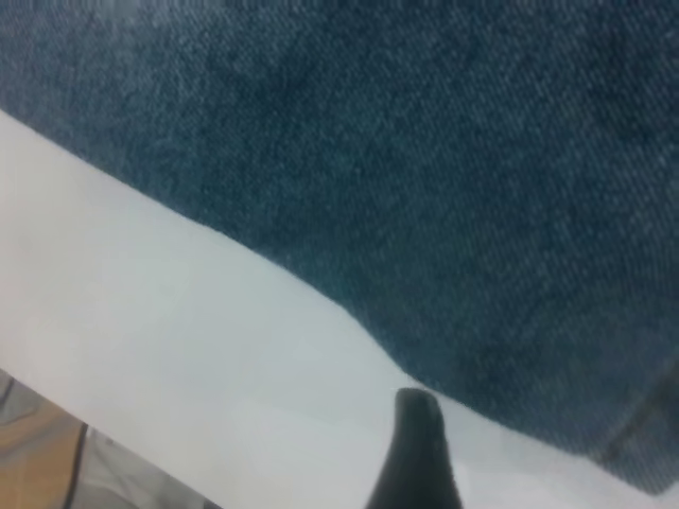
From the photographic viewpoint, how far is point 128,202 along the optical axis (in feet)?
0.573

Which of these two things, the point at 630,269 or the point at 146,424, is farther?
the point at 146,424

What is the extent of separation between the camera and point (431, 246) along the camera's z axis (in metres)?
0.130

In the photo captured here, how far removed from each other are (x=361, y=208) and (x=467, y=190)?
2.2 cm

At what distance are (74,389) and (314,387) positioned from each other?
8.4 cm

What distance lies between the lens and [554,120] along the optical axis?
117mm

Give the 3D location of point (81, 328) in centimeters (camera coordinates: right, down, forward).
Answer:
(-7.6, 2.0, 19.4)

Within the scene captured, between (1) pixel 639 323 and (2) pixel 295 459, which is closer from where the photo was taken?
(1) pixel 639 323

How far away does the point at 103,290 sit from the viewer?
187 millimetres

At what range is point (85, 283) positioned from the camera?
19.0cm

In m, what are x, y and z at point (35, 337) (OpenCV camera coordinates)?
(-0.093, 0.024, 0.203)

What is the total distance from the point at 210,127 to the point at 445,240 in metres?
0.055

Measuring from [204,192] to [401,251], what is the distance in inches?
1.83

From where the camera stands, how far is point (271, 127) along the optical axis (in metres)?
0.134

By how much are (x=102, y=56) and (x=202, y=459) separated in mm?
113

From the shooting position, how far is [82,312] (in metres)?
0.193

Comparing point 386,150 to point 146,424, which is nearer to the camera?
point 386,150

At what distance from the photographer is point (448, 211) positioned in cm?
12.7

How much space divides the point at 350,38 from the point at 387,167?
0.025 m

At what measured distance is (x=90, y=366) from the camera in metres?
0.197

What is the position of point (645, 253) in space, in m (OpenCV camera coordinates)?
(0.055, -0.001, 0.115)
